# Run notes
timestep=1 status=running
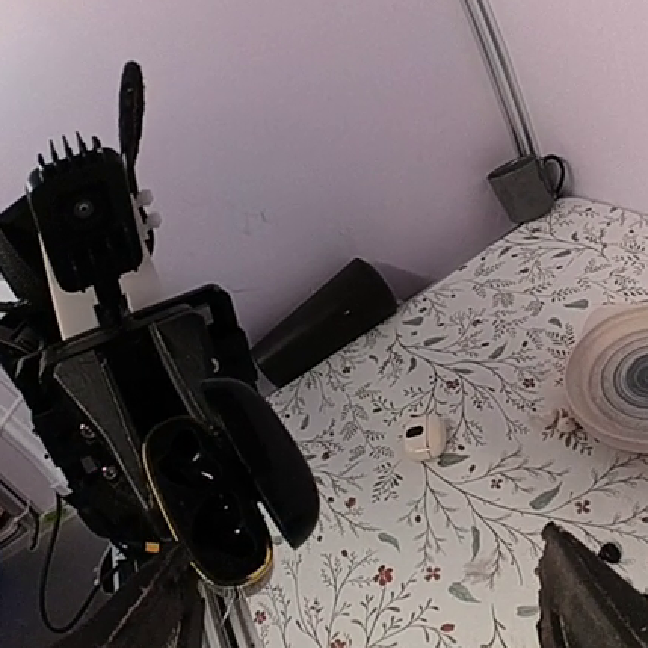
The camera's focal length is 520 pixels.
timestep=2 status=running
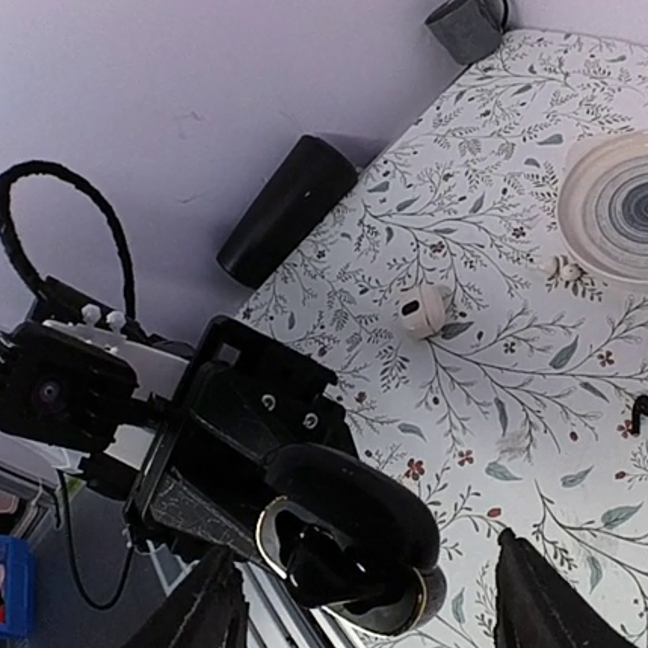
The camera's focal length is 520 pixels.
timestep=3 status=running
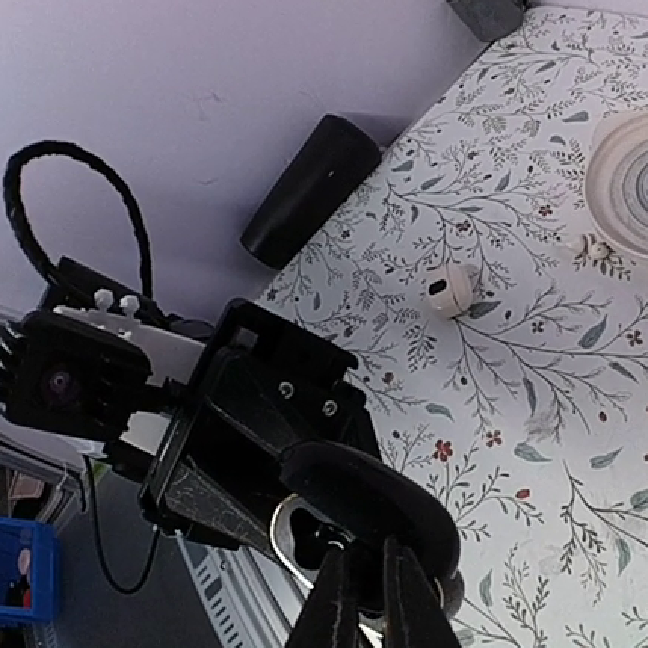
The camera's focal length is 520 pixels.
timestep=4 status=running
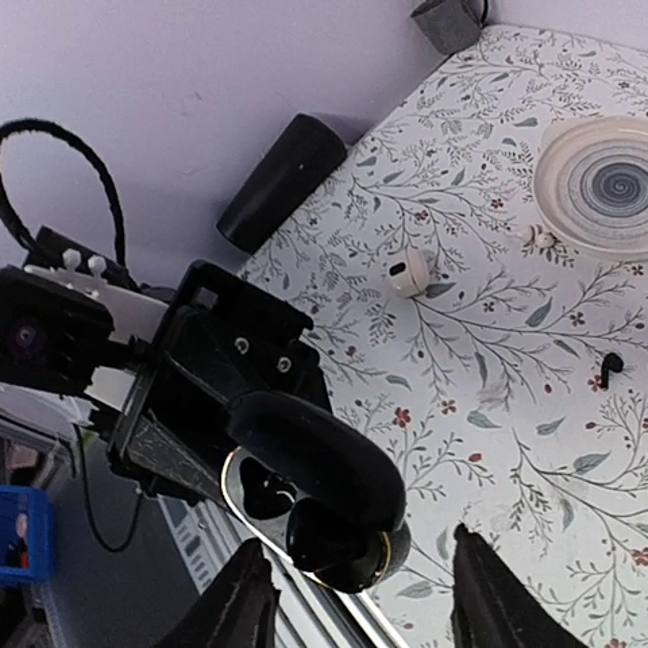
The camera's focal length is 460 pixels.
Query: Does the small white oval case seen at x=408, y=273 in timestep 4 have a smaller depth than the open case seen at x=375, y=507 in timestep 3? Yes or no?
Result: no
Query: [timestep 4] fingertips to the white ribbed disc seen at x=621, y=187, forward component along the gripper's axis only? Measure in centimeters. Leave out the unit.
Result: 35.1
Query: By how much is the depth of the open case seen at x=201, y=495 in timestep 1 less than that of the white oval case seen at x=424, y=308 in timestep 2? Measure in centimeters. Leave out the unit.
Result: 35.2
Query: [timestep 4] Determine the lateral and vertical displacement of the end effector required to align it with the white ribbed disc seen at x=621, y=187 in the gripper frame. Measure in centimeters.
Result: right: 26.6, then up: 4.1
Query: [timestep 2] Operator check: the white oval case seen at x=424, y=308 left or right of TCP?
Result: right
